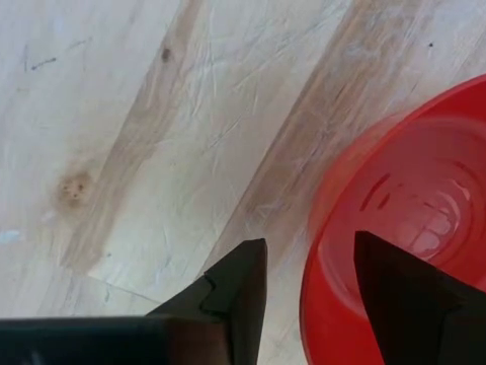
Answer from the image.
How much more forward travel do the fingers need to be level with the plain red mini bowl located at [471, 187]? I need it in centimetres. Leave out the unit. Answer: 2.5
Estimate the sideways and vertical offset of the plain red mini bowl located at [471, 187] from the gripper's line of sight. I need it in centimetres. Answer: right: 6.7, then up: 1.1
